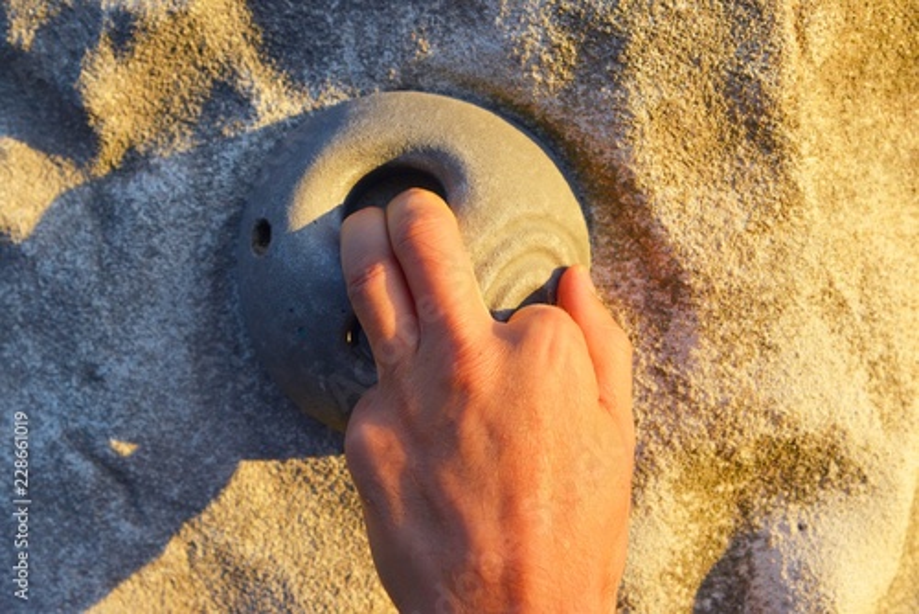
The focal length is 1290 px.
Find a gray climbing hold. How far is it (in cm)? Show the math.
Location: (374, 173)
Edges: (245, 309), (539, 147)
Span in the image = sqrt((539 - 245)^2 + (309 - 147)^2) = 336 px
Real span: about 12.2 cm
Depth = focal length * real span / span in the image = 1290 * 12.2 / 336 = 46.8 cm
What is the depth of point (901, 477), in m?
0.527
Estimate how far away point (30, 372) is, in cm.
51.2
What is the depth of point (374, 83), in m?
0.497
